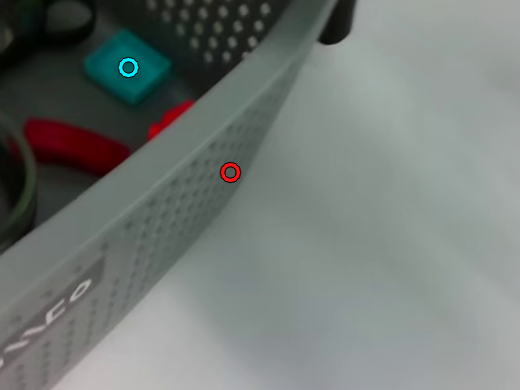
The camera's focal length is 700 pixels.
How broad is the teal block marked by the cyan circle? 34 millimeters
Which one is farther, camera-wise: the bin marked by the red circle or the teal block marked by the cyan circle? the teal block
